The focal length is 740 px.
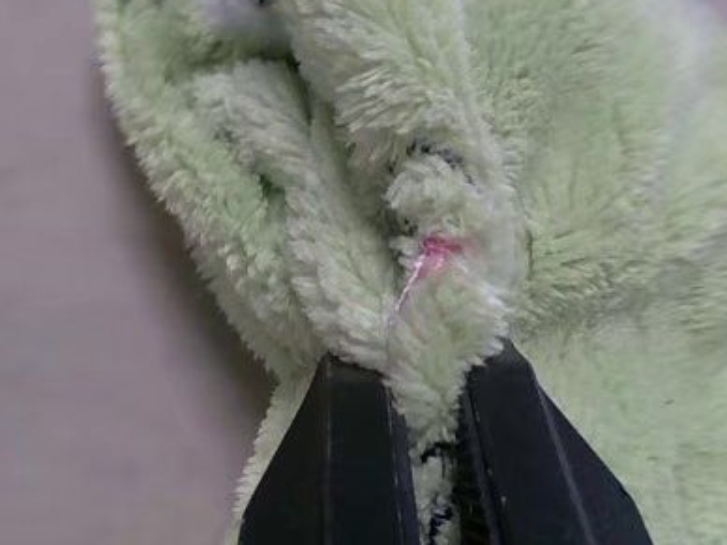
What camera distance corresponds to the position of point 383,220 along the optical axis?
8.8 centimetres

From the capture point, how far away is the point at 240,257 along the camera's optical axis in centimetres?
9.2

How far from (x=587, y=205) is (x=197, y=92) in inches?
2.22

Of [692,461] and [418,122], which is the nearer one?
[418,122]

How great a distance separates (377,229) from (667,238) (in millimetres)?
45

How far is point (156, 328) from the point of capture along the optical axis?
10.9 cm

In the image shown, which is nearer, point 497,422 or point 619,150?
point 497,422

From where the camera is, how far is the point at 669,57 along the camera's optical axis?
11.1 cm

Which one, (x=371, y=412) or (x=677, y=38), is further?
(x=677, y=38)

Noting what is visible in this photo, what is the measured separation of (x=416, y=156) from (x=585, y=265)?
3.8cm

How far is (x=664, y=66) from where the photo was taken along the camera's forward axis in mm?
110

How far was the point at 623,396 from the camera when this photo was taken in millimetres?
119

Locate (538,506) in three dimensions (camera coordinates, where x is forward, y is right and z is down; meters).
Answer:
(0.065, 0.016, 0.021)

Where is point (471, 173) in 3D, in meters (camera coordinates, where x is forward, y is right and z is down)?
(0.085, 0.012, -0.011)

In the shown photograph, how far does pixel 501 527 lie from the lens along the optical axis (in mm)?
63

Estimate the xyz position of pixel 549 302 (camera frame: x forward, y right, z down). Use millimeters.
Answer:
(111, 28, 5)

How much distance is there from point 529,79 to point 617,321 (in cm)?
4.1

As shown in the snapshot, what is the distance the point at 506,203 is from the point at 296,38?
3.1cm

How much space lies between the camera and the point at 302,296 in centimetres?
8.3

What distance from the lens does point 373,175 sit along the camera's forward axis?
88 mm
